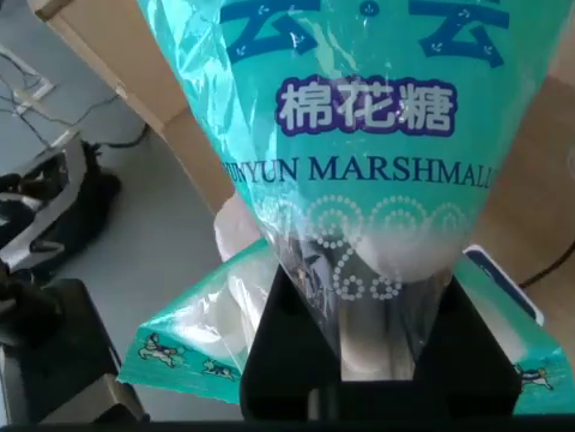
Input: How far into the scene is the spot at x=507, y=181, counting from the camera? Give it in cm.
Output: ~46.2cm
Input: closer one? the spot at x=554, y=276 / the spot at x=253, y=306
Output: The spot at x=253, y=306
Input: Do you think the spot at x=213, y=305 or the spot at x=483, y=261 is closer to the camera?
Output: The spot at x=213, y=305
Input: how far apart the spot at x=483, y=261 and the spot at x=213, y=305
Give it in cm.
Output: ~34.9cm
